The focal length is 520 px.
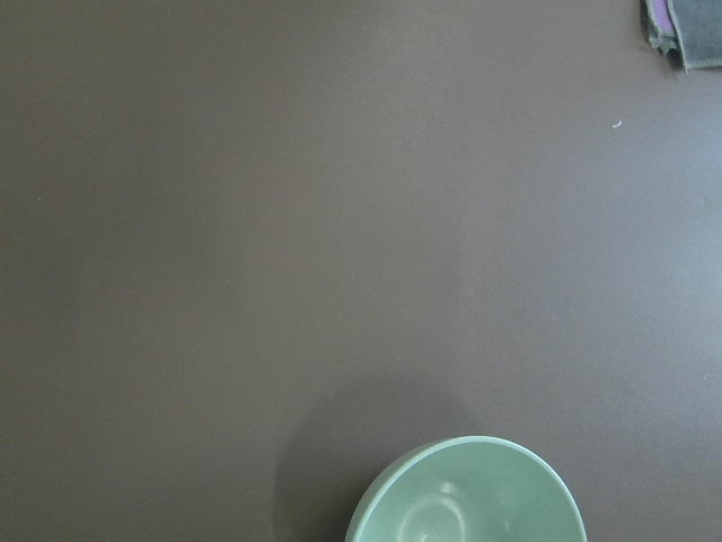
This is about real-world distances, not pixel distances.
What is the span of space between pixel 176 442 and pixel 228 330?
6.3 centimetres

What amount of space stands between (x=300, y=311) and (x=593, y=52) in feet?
0.966

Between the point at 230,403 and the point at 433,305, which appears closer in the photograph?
the point at 230,403

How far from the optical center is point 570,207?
0.368 metres

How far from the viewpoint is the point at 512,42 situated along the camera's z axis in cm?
37.1

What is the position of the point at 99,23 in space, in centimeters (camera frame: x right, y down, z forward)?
(-14.5, -13.9, 28.9)

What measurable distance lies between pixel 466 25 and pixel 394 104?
0.276ft

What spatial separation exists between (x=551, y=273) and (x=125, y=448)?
27.9cm

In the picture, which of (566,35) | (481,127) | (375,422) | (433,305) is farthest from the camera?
(566,35)

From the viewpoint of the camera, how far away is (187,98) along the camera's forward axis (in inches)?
11.72

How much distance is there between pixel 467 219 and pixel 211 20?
19.7cm

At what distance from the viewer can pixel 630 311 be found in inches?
14.66

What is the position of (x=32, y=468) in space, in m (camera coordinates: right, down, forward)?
(-0.160, 0.094, 0.253)

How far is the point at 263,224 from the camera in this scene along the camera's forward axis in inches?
11.89

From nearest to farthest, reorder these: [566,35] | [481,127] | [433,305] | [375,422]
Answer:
1. [375,422]
2. [433,305]
3. [481,127]
4. [566,35]

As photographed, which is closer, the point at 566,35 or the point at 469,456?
the point at 469,456

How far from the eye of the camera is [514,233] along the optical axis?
13.85 inches

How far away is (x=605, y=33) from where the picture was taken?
0.398 m

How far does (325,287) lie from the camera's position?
0.308 m

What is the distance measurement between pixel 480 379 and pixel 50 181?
269mm

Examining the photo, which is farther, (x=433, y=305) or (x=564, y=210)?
(x=564, y=210)

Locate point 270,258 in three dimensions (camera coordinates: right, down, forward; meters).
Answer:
(-0.052, -0.009, 0.301)

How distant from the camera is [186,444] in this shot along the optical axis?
0.275 metres
